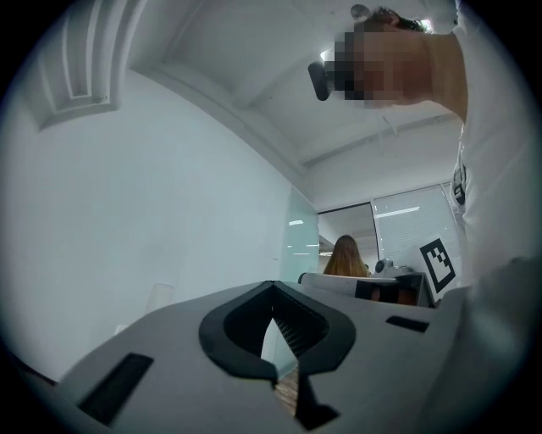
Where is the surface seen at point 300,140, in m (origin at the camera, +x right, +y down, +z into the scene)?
(0.548, -1.433, 2.129)

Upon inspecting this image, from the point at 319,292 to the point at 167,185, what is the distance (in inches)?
38.58

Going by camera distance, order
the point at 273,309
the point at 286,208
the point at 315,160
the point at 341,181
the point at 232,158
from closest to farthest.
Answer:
the point at 273,309
the point at 232,158
the point at 286,208
the point at 341,181
the point at 315,160

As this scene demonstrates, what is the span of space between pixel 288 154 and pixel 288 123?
541 mm

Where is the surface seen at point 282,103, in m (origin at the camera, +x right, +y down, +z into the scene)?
(0.174, -1.688, 1.523)

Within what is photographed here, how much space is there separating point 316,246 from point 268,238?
96.3 cm

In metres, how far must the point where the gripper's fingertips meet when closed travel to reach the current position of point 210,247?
0.88

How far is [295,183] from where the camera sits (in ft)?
7.55

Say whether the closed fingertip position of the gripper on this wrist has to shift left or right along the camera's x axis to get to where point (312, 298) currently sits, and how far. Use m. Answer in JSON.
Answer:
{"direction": "right", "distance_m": 0.020}

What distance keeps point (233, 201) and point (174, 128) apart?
78.0 centimetres

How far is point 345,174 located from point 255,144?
1567mm

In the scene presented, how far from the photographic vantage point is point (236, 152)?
1.18 m

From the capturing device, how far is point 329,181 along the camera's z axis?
84.72 inches

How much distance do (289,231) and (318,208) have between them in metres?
0.94

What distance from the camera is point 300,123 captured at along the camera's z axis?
1807mm

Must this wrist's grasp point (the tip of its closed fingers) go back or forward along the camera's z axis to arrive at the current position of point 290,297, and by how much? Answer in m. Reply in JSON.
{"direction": "back", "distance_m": 0.030}

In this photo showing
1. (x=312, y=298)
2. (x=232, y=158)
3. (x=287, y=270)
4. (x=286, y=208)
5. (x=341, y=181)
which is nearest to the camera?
(x=312, y=298)

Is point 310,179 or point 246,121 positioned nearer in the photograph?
point 246,121

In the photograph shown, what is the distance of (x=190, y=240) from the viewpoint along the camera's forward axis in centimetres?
76.3

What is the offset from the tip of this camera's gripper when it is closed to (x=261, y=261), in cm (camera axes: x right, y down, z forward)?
(-9.6, 36.2, 104.9)

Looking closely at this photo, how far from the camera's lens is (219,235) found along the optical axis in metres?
0.92

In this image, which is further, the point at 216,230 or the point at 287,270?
the point at 287,270

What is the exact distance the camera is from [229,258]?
94.1 cm

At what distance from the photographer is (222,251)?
3.003ft

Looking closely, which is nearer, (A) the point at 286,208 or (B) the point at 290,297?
(B) the point at 290,297

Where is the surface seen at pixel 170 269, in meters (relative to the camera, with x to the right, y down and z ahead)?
(-0.617, 0.320, 0.638)

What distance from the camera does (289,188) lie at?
172.7 cm
